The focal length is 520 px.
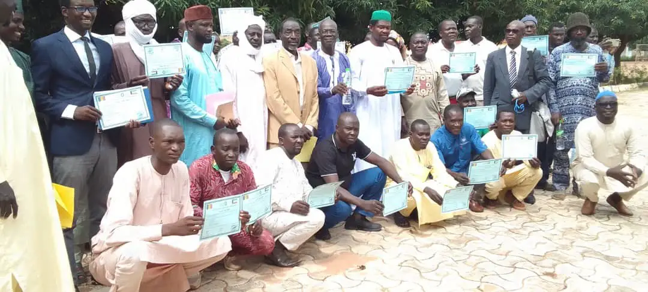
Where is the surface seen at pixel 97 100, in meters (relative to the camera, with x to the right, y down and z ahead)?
(-1.52, -0.30, 3.49)

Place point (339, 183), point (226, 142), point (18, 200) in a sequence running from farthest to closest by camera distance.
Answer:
point (339, 183), point (226, 142), point (18, 200)

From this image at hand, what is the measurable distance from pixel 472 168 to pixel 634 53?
35.5 metres

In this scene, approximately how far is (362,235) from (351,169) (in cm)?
65

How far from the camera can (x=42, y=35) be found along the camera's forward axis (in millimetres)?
7035

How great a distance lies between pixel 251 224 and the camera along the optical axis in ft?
12.3

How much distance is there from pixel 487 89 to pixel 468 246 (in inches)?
92.7

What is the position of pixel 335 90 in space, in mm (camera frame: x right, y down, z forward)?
(111, -553, 5168)

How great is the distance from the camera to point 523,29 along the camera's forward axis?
20.2 ft

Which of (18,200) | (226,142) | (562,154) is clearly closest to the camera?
(18,200)

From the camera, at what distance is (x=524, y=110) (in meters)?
6.14

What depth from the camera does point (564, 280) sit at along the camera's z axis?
392 centimetres

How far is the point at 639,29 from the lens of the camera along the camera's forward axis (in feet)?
72.8

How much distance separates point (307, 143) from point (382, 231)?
113cm

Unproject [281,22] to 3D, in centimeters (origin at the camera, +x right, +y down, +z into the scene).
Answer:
(-65, -186, 782)

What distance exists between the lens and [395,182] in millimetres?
5176

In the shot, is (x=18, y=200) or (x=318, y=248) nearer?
(x=18, y=200)

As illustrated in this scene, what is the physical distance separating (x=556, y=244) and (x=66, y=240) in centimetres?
402

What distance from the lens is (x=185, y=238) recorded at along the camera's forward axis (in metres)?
3.26

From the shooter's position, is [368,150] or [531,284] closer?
[531,284]

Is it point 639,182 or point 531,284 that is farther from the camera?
point 639,182

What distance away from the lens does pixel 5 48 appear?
252 centimetres

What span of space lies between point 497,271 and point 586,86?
10.6ft
